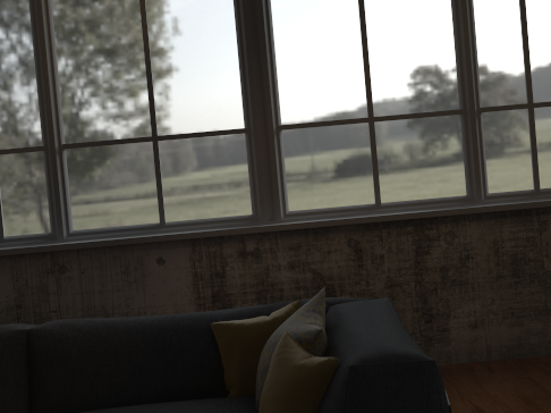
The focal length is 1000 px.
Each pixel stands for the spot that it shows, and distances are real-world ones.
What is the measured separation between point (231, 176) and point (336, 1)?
127 cm

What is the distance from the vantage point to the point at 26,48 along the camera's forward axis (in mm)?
6204

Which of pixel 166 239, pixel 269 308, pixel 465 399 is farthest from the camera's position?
pixel 166 239

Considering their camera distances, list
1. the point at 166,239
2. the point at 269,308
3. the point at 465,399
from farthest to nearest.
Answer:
1. the point at 166,239
2. the point at 465,399
3. the point at 269,308

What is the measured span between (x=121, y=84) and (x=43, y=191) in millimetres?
825

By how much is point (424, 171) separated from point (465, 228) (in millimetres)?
434

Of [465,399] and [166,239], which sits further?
[166,239]

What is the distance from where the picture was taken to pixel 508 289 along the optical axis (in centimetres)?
631

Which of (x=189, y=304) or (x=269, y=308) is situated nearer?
(x=269, y=308)

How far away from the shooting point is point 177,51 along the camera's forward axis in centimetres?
623

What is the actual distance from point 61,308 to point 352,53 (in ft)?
7.87

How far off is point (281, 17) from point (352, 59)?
51 centimetres

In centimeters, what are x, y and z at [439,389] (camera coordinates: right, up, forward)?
(47, -52, 289)

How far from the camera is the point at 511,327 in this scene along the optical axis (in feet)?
20.8

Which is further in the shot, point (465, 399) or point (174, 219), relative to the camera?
point (174, 219)

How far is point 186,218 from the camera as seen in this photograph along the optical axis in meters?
6.29

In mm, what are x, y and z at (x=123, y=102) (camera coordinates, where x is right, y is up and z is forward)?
(-950, 647, 6239)

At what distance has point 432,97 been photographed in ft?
20.7

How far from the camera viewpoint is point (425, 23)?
6.27 meters

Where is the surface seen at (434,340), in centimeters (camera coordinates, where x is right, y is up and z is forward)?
(99, -84, 631)

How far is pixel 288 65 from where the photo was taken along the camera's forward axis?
6258 mm

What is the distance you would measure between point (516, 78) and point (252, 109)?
167cm

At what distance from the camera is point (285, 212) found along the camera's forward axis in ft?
20.7
